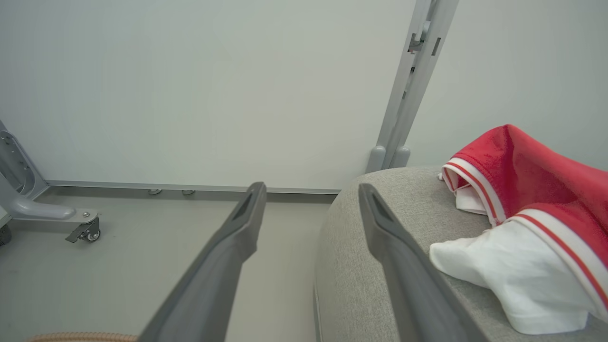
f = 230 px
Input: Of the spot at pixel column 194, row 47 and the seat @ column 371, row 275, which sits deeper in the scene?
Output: the spot at pixel column 194, row 47
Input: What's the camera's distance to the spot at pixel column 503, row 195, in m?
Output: about 0.234 m
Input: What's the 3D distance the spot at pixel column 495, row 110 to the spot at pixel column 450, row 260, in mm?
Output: about 560 mm
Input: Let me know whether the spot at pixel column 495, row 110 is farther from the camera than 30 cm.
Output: yes
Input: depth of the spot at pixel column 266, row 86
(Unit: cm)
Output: about 51.7 cm
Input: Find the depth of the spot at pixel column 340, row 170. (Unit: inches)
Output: about 26.1 in
